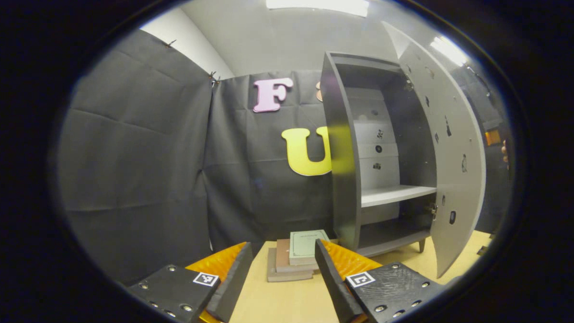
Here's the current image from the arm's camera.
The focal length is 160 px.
Prompt: So how far away from us is point x=281, y=156 in this picture?
Response: 90.9 centimetres

Prompt: So how far away from us is point x=311, y=268 in this picture?
Response: 45.5 centimetres

Prompt: So how far away from us is point x=287, y=56 in this picture?
Response: 195.8 centimetres

Prompt: So how far away from us is point x=173, y=154 in this picture?
Response: 65.8 centimetres

Prompt: So how far away from us is point x=191, y=225 in this picture?
Response: 66.6 centimetres

Prompt: So how far away from us is point x=224, y=91 in this picture?
Response: 103.0 centimetres

Prompt: Can you tell how far point x=273, y=211 is from the camera?
Response: 86.6 centimetres

Prompt: Roughly how far is point x=281, y=156 from point x=287, y=56 in the actual scene?
Response: 219.3 centimetres

